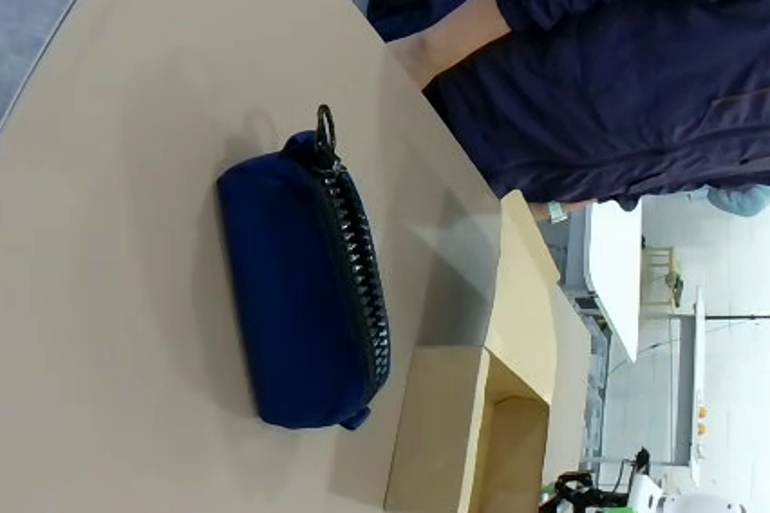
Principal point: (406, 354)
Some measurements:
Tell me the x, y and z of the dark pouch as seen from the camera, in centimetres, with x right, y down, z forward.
(-7.6, -7.5, 45.1)
